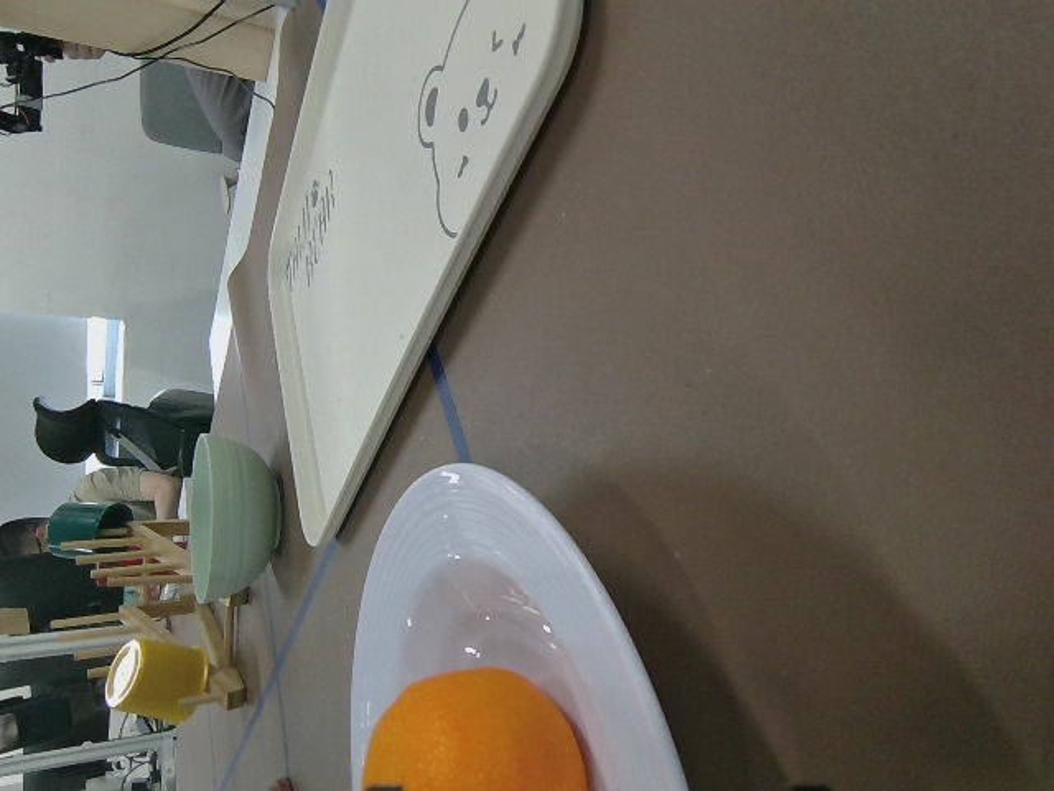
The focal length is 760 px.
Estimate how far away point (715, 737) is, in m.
0.18
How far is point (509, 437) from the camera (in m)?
0.28
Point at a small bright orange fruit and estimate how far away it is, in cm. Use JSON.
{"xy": [475, 734], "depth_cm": 20.7}
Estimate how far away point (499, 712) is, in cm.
21.4
